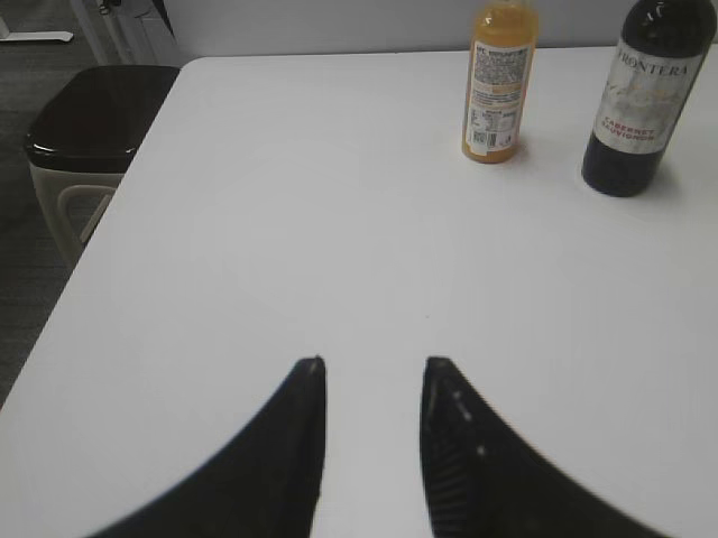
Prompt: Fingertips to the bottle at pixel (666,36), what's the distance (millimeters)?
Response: ~336 millimeters

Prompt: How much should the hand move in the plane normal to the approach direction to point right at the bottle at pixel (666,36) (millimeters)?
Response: right: 185 millimeters and up: 77 millimeters

